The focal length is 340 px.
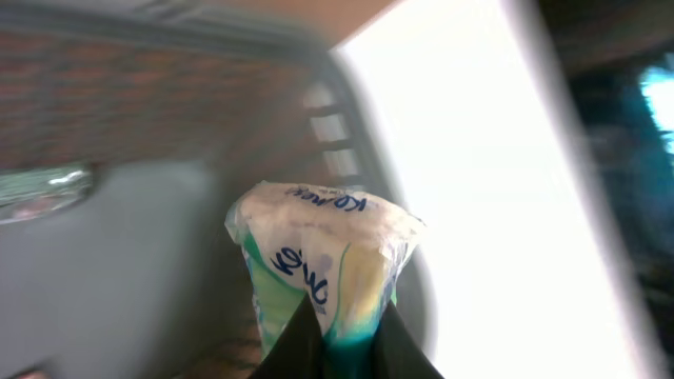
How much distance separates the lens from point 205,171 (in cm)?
43.3

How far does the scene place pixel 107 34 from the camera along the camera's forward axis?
0.638 ft

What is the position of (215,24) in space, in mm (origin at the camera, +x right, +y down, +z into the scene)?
(-87, -116, 238)

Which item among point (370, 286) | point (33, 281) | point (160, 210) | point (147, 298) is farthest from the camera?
point (160, 210)

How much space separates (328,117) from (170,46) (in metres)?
0.15

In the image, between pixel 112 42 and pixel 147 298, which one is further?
pixel 147 298

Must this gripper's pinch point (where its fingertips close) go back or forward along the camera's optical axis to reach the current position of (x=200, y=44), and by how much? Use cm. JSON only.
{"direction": "forward", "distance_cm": 15.0}

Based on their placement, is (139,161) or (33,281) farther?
(139,161)

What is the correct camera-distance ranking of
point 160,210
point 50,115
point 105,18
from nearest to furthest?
1. point 105,18
2. point 50,115
3. point 160,210

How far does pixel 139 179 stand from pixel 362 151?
26.8 cm

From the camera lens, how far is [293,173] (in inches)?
14.37

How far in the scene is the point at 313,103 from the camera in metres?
0.33

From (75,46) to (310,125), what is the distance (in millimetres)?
191

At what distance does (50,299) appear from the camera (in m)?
0.32

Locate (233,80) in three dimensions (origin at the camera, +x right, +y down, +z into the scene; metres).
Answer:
(-0.095, -0.098, 0.304)

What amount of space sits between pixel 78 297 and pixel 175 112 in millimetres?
205

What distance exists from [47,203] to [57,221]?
22mm

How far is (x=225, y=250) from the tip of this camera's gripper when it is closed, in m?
0.39

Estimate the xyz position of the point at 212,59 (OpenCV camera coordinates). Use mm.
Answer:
(-100, -102, 266)

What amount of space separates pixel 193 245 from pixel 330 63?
27.6 centimetres

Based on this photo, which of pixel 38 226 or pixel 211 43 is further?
pixel 38 226

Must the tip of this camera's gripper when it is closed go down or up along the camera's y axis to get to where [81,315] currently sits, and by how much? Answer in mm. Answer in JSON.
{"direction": "down", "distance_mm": 88}

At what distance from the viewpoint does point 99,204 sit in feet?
1.19

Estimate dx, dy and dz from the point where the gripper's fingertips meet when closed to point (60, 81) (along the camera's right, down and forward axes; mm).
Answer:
(-176, -103, 120)

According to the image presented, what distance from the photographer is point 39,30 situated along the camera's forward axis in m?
0.17

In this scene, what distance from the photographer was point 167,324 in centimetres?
37.9

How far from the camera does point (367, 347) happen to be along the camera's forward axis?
67mm
